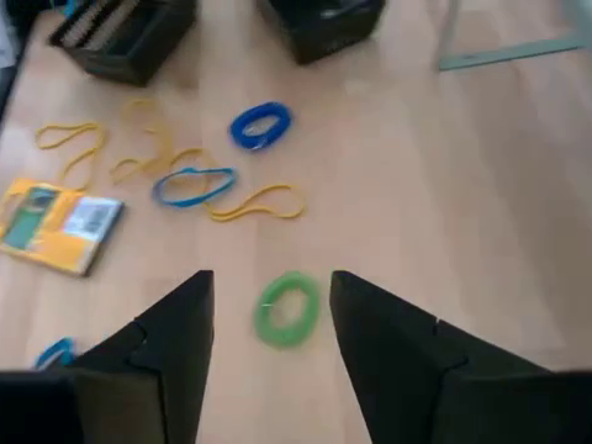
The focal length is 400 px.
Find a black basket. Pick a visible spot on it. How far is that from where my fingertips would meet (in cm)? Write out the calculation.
Where the fingertips would meet: pixel (279, 288), depth ≈ 10.9 cm
Black basket: pixel (120, 36), depth ≈ 46.7 cm
Ahead = object depth - fingertip depth = 46.7 - 10.9 = 35.8 cm
Right of the fingertips ≈ -15.1 cm
Down from the fingertips ≈ -23.4 cm
Distance = √(ahead² + right² + down²) = √(35.8² + (-15.1)² + (-23.4)²) = 45.4 cm
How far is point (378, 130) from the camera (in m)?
0.35
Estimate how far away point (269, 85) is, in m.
0.40
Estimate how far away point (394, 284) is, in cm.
28.3
